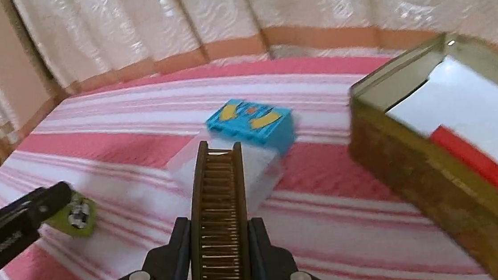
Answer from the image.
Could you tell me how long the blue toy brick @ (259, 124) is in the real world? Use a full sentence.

Judging from the image, the blue toy brick @ (259, 124) is about 0.068 metres long.

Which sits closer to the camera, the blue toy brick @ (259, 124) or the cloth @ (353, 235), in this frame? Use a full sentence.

Between the blue toy brick @ (259, 124) and the cloth @ (353, 235), the lens is nearest to the cloth.

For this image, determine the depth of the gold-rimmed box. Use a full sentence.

From the viewpoint of this photo, the gold-rimmed box is 0.126 metres away.

